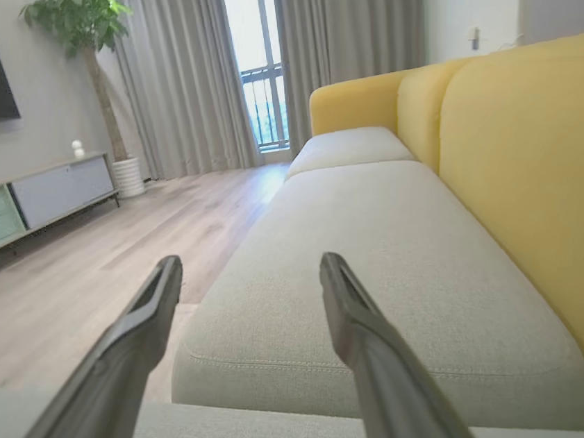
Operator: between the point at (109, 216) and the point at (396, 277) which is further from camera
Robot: the point at (109, 216)
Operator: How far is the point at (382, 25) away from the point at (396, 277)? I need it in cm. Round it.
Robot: 312cm
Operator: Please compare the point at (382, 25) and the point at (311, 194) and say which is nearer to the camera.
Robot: the point at (311, 194)
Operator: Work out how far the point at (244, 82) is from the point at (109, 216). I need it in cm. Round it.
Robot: 195cm
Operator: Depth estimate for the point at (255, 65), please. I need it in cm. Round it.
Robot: 352cm
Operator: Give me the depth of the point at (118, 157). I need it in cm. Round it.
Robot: 314cm
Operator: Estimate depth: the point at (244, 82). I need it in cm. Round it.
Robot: 357cm
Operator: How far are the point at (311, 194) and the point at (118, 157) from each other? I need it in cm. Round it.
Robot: 273cm
